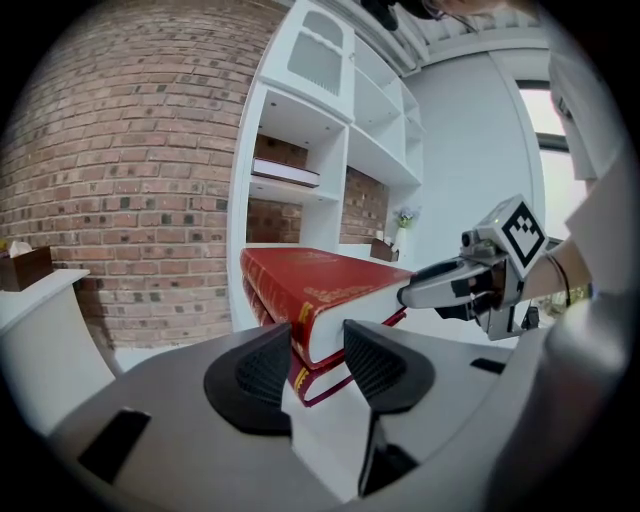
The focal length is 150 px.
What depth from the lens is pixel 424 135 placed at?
2.359ft

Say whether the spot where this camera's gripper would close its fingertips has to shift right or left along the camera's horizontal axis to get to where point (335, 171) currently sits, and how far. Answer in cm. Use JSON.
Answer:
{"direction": "right", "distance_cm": 4.6}

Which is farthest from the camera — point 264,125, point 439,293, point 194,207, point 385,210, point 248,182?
point 385,210

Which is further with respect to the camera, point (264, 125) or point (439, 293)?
point (264, 125)

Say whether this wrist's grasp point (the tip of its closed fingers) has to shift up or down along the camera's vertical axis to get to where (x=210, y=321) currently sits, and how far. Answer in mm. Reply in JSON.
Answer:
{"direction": "down", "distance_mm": 251}

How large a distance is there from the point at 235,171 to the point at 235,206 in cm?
7.8

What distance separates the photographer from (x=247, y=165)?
26.8cm

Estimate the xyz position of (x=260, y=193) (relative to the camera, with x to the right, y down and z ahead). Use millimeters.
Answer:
(-172, -175, 416)

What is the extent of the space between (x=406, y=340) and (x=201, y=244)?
645 millimetres

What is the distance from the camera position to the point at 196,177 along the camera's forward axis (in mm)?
423

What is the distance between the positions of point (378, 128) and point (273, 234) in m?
0.831

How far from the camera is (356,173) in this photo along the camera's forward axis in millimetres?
846

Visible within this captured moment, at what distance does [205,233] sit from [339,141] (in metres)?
0.569

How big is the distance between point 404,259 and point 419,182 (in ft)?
1.649

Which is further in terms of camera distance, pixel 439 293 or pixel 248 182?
pixel 248 182

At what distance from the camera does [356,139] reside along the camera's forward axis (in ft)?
1.556

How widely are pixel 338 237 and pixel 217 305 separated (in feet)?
1.869

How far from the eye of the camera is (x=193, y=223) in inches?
17.83

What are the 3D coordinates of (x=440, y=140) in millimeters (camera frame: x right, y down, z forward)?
(764, -699, 653)

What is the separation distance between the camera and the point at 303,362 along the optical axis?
110 mm

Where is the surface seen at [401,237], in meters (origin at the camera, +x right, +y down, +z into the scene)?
(0.527, -0.092, 0.881)

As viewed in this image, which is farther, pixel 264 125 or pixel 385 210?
pixel 385 210

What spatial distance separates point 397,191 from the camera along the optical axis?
93.5 cm

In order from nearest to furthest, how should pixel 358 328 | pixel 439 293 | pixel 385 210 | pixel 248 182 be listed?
pixel 358 328, pixel 439 293, pixel 248 182, pixel 385 210

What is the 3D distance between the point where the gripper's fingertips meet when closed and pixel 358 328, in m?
0.025

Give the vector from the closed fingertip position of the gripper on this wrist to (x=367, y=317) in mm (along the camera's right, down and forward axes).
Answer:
(36, 5, 15)

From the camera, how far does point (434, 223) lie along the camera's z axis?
759 millimetres
